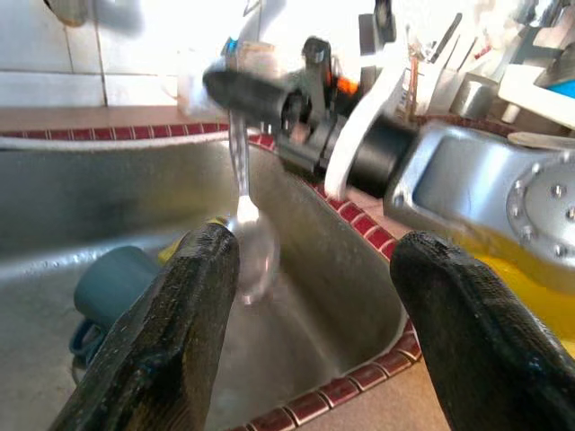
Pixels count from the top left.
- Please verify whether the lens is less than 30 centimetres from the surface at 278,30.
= no
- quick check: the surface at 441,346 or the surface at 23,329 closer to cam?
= surface at 441,346
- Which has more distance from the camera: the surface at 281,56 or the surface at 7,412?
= surface at 281,56
